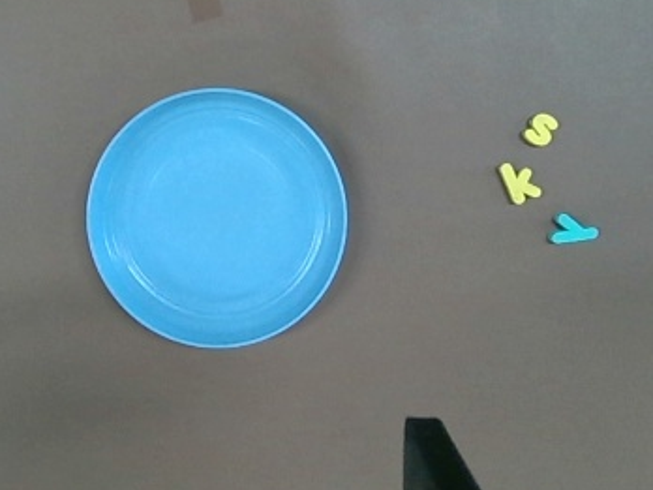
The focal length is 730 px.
Compute the depth of the blue plate at (218,216) in camera coordinates. (in cm) 56.8 cm.
Hey, how wide's the blue plate at (218,216) (cm)? 19.8 cm.
